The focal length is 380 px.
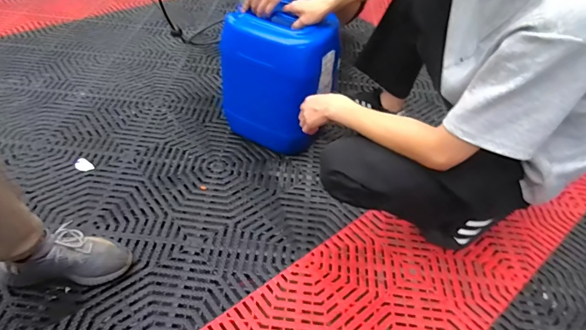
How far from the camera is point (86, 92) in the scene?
149.1 centimetres

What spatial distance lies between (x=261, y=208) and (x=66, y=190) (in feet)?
1.91

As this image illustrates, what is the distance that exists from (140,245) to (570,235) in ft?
4.18

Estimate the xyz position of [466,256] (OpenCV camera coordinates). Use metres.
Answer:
(0.486, 0.255, 1.067)

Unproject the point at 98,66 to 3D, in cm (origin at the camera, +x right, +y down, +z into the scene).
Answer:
(-85.5, -43.1, 165.7)

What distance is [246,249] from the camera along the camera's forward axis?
1017 millimetres

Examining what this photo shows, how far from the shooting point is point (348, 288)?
3.150ft

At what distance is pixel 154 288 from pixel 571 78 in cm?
93.1

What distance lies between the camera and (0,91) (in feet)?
4.77

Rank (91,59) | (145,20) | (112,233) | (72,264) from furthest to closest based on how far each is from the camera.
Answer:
(145,20), (91,59), (112,233), (72,264)

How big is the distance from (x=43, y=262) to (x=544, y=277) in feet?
4.16

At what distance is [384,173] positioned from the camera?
2.550ft

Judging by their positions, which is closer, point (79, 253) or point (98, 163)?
point (79, 253)

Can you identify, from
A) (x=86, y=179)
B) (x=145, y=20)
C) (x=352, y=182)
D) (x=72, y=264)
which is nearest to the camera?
(x=352, y=182)

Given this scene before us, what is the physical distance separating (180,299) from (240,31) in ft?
2.42

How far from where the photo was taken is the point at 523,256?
1.09 meters

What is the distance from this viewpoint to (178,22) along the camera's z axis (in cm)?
203.6

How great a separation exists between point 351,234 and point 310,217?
0.13 meters

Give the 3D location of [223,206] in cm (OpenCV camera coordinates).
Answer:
(-20.5, 12.4, 111.6)

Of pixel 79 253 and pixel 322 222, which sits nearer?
pixel 79 253

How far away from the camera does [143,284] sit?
92.0cm

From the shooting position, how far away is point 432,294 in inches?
38.28

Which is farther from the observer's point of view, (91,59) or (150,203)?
(91,59)
